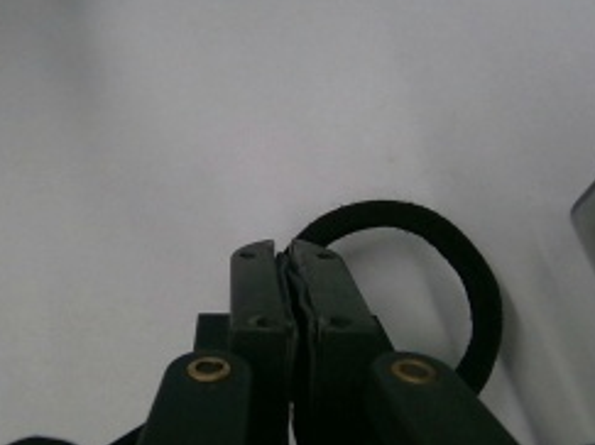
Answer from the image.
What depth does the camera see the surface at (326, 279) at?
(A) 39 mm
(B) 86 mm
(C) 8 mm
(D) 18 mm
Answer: B
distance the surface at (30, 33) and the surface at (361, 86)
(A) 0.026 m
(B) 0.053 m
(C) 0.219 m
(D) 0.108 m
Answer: D
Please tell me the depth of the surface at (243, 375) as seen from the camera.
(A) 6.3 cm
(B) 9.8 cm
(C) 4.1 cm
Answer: A
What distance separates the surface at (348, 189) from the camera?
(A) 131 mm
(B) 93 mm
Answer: A
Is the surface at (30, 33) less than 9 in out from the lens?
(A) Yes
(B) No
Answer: A
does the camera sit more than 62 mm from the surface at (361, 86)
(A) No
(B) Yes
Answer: B
